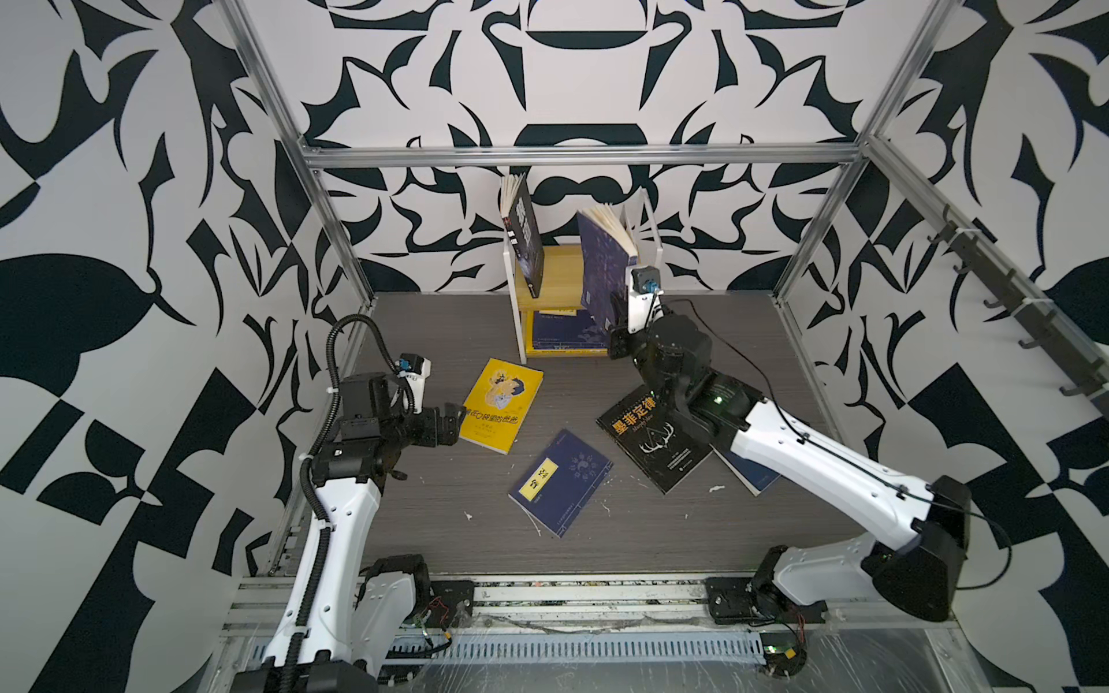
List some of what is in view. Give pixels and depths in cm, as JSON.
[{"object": "aluminium frame", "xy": [319, 157], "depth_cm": 95.1}, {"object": "small electronics board", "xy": [785, 655], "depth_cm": 71.4}, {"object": "black hook rail", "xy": [976, 259], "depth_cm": 66.4}, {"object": "white cable duct", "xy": [704, 648], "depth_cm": 71.6}]
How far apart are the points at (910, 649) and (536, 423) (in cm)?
74.9
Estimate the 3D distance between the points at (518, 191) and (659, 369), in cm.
48.3
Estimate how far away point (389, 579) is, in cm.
62.5
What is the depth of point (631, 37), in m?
0.800
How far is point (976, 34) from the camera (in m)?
0.717
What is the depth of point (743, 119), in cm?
92.2
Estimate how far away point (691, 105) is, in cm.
89.9
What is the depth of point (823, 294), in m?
1.099
